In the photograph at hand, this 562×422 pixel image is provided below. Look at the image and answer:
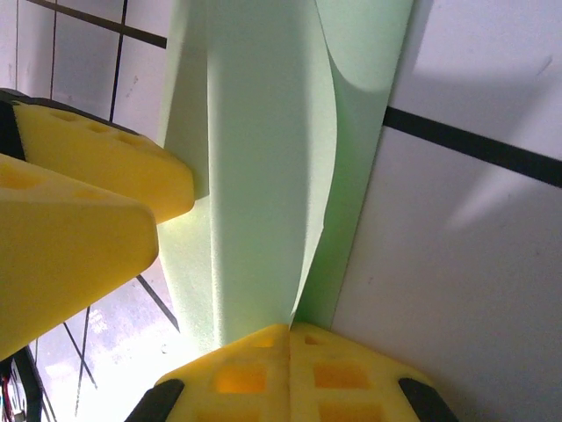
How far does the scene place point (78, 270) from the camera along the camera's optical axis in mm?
70

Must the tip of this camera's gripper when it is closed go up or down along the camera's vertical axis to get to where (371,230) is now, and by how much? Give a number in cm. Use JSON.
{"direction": "up", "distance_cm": 3.1}

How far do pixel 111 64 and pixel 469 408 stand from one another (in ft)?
0.621

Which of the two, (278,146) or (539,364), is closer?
(539,364)

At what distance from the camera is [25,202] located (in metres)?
0.061

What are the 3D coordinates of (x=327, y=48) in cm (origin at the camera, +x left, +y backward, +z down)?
(-1.1, -8.3, -4.0)

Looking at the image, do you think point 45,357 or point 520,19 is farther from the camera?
point 45,357

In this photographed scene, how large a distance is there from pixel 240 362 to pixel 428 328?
0.129 feet

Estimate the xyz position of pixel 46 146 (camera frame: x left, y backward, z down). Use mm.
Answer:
(77, -113, -22)

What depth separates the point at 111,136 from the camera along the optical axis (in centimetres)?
12.1

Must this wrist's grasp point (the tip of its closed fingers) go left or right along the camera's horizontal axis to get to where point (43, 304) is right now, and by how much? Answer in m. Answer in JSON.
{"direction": "left", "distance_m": 0.048}

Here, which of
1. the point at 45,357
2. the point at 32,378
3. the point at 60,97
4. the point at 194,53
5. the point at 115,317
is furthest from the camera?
the point at 32,378

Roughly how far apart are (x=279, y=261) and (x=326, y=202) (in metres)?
0.021

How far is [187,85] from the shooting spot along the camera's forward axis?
124 mm

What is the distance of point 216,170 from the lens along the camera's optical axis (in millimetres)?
111

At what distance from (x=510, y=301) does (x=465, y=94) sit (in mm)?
38

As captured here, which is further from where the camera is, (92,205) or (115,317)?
(115,317)

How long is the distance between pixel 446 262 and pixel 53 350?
1.029ft

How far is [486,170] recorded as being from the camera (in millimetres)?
62

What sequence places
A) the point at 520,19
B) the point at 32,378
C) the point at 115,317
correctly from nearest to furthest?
1. the point at 520,19
2. the point at 115,317
3. the point at 32,378

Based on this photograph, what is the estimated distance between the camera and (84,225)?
0.069 m

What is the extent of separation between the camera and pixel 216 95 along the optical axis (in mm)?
111

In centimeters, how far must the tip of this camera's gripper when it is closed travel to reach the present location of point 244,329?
1.8

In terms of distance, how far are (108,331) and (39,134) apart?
0.122 metres

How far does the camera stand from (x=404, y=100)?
0.234 feet

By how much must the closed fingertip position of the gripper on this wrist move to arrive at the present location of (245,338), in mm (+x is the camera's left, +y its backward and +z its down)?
(10, 11, -5)

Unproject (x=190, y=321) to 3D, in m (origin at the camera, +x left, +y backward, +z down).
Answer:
(0.035, -0.133, 0.041)
